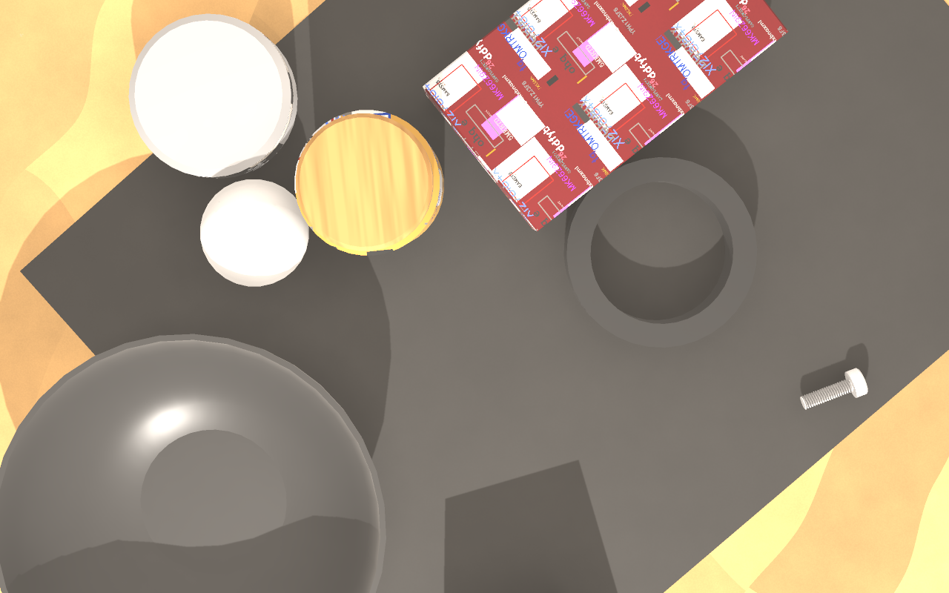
the bowl near (189, 479) distance from lens (inches)	30.6
the ball near (253, 233) distance from viewpoint (inches)	28.2
the jar near (368, 182) depth (inches)	25.5
true distance the bowl near (189, 479) to the can near (213, 96) (inches)	8.3
range the jar near (368, 182) to the surface at (34, 86) (inches)	9.2
depth reading for the can near (213, 96) (inches)	28.8
the surface at (256, 116) camera depth (inches)	28.9
